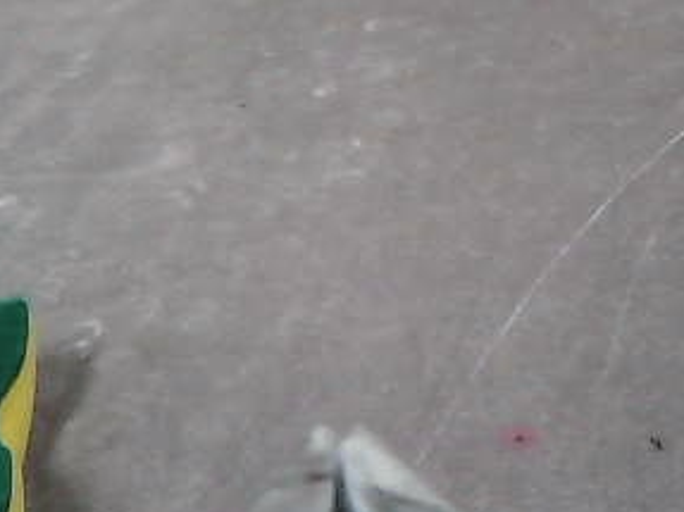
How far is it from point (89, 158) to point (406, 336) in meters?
0.22

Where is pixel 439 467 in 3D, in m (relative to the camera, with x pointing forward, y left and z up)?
(0.301, -0.027, -0.059)

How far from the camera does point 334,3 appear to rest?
0.63 metres

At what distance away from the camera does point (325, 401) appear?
0.33 metres

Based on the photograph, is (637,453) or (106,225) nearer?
(637,453)

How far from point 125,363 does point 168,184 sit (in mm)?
124

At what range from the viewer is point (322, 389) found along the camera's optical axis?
33.6cm

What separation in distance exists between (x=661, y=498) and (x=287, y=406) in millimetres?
114

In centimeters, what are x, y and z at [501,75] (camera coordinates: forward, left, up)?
(51.4, -7.6, 8.7)

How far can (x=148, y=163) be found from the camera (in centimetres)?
48.8

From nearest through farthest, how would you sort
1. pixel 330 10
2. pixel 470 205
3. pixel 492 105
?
pixel 470 205, pixel 492 105, pixel 330 10

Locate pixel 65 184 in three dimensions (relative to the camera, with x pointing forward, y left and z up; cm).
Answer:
(48.1, 12.4, 3.2)

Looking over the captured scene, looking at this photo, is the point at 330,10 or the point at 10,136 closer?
the point at 10,136

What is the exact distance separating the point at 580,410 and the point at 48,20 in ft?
1.61

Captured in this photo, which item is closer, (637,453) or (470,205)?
(637,453)

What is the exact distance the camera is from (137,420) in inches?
13.24

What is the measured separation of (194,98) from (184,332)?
200mm

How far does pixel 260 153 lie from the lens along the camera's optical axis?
48.1 centimetres

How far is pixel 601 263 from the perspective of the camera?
0.37m

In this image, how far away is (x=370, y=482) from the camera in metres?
0.12

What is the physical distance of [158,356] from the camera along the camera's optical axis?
364 mm

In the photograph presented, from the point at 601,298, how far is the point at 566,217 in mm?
52

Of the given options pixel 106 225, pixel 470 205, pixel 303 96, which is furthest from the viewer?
pixel 303 96
